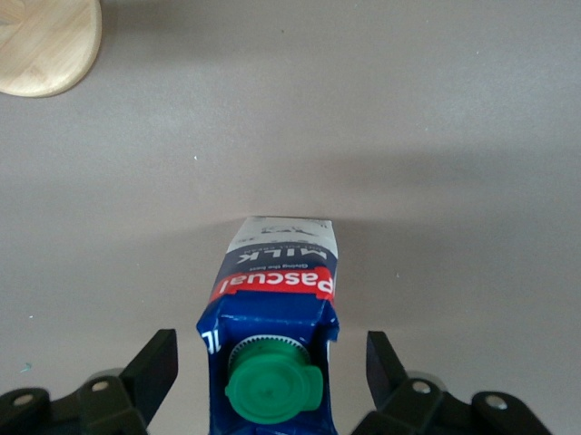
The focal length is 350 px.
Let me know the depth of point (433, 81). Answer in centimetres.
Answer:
Roughly 28.7 centimeters.
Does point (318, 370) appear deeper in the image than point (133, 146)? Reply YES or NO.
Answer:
NO
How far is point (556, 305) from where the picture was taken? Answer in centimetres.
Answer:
33.2 centimeters, roughly.
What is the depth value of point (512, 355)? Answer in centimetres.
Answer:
Looks like 34.4 centimeters.
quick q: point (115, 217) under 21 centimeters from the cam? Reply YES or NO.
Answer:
NO
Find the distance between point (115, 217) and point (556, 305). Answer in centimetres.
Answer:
It comes to 41.9 centimeters.
